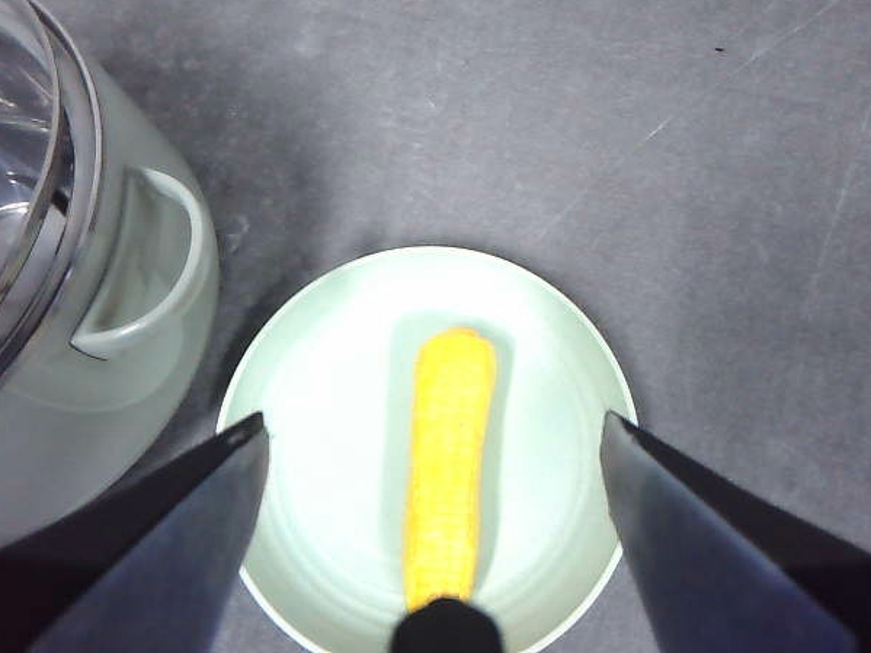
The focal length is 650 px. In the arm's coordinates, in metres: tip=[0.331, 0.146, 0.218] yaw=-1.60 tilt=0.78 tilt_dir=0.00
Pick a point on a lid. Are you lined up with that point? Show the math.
Lid: at (9, 101)
Going straight down, the gripper lands at: (443, 510)
Gap right in the picture: about -0.215 m
Gap up in the picture: about 0.188 m
Picture right, in the arm's axes = (cos(yaw), sin(yaw)) = (cos(-1.60), sin(-1.60)) = (-0.029, -1.000)
Picture up, in the arm's axes = (-sin(yaw), cos(yaw)) = (1.000, -0.029)
Move = gap right * picture right + gap up * picture up = -0.215 * (-0.029, -1.000) + 0.188 * (1.000, -0.029) = (0.194, 0.210) m
New position = tip + move = (0.331, 0.146) + (0.194, 0.210) = (0.525, 0.356) m
Distance to move = sqrt(0.194^2 + 0.210^2) = 0.286 m
Lined up (within 0.02 m)? 0.286 >= 0.02, so no
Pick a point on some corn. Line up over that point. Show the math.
Corn: at (455, 373)
Going straight down, the gripper lands at: (443, 510)
Gap right in the picture: about 0.005 m
Gap up in the picture: about 0.059 m
Picture right, in the arm's axes = (cos(yaw), sin(yaw)) = (cos(-1.60), sin(-1.60)) = (-0.029, -1.000)
Picture up, in the arm's axes = (-sin(yaw), cos(yaw)) = (1.000, -0.029)
Move = gap right * picture right + gap up * picture up = 0.005 * (-0.029, -1.000) + 0.059 * (1.000, -0.029) = (0.059, -0.007) m
New position = tip + move = (0.331, 0.146) + (0.059, -0.007) = (0.390, 0.139) m
Distance to move = sqrt(0.059^2 + (-0.007)^2) = 0.059 m
Lined up already (within 0.02 m)? 0.059 >= 0.02, so no
